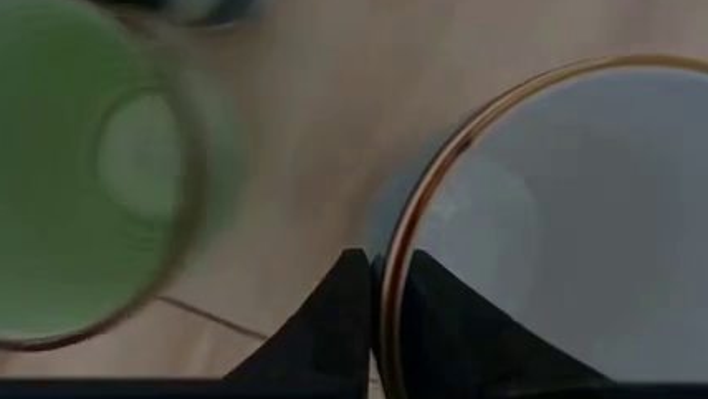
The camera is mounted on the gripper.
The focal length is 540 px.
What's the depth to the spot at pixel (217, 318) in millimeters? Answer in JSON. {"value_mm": 235}
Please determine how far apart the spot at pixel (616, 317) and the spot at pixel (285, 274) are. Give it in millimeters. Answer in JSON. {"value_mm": 135}
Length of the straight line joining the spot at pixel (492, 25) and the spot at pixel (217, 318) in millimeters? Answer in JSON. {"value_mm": 170}
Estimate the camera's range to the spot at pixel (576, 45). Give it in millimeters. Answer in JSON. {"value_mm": 216}
